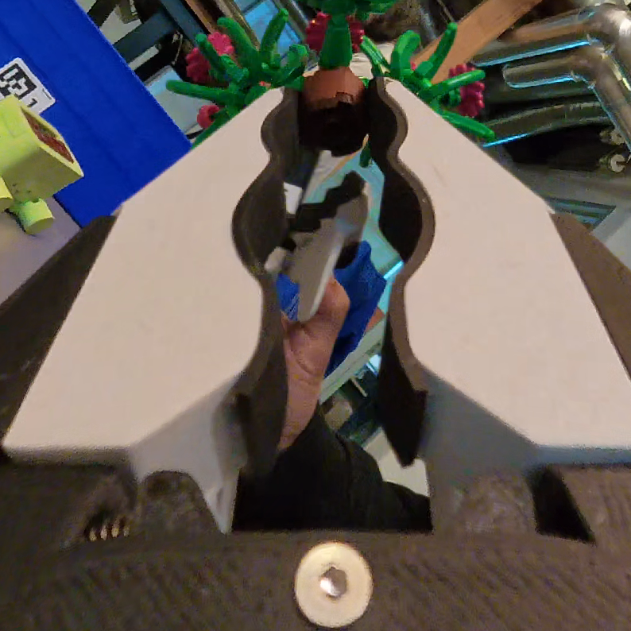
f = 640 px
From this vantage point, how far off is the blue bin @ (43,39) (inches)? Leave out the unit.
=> 17.0
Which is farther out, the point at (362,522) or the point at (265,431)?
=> point at (362,522)
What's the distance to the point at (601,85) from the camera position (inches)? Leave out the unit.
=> 106.5
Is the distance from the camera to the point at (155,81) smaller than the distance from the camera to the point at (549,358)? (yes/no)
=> no
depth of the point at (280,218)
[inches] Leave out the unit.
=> 4.1
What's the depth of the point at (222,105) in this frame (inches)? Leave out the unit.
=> 6.3
